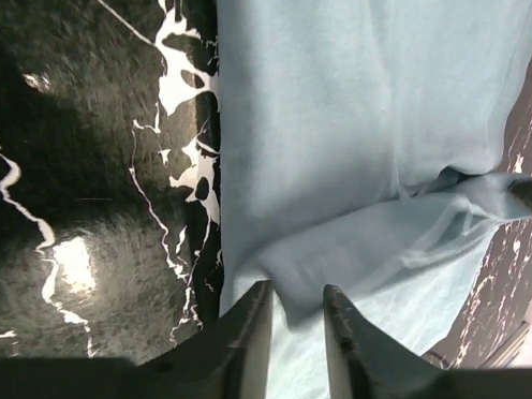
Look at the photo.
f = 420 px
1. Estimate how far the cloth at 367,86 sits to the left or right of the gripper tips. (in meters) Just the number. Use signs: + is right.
0.031
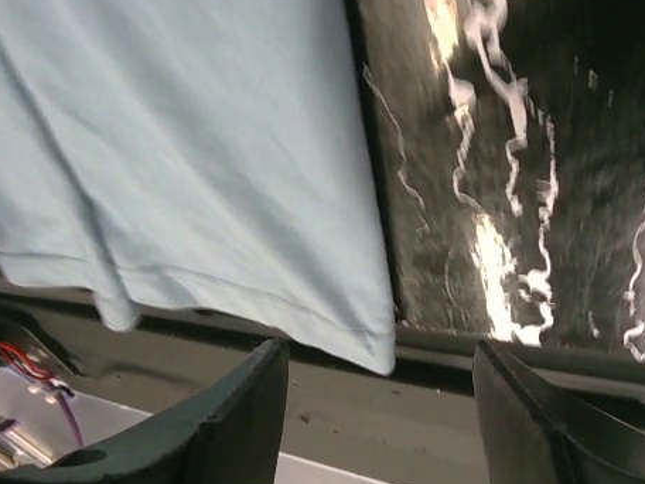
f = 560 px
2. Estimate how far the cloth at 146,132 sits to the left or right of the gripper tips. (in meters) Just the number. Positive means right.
-0.085
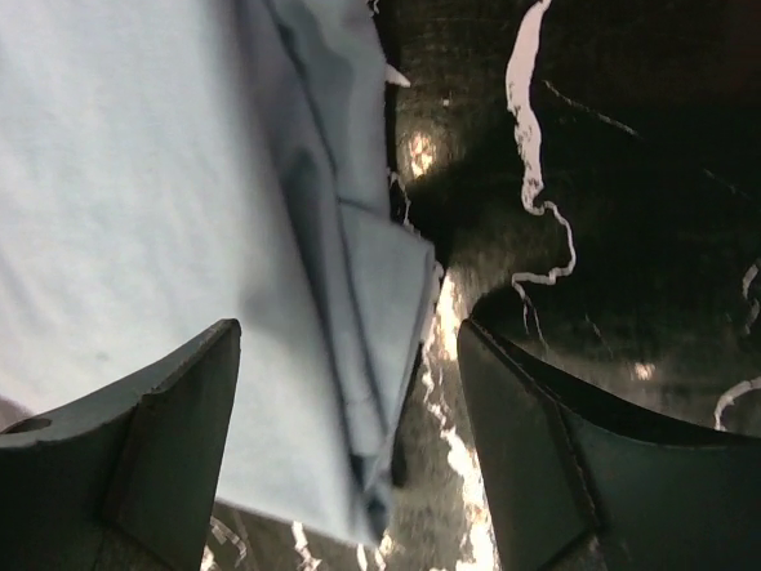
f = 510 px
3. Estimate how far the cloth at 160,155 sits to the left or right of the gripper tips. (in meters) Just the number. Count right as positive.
-0.054
